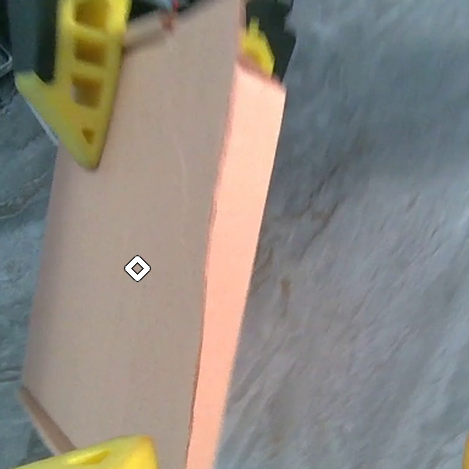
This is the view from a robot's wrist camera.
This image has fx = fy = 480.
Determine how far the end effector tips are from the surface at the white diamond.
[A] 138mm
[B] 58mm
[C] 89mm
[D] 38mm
[C] 89mm
